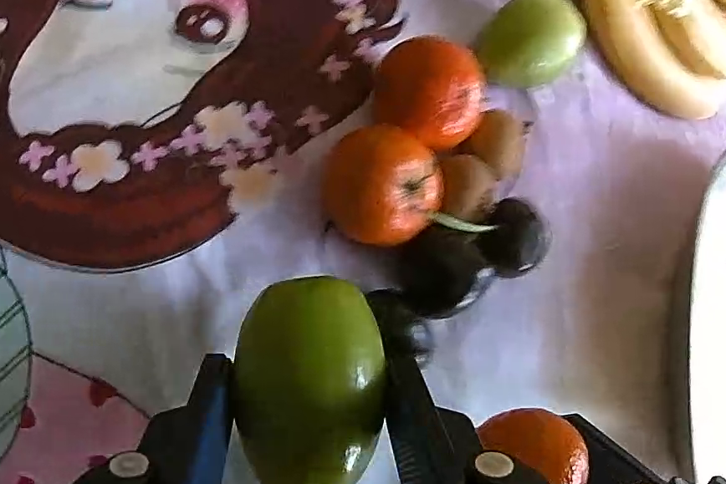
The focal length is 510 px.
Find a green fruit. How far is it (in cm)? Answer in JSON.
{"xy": [309, 364], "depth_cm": 10.6}
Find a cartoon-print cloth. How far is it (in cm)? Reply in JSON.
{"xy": [2, 77], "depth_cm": 14.2}
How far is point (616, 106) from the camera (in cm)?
21.9
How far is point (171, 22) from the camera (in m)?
0.163
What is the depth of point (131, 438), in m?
0.130
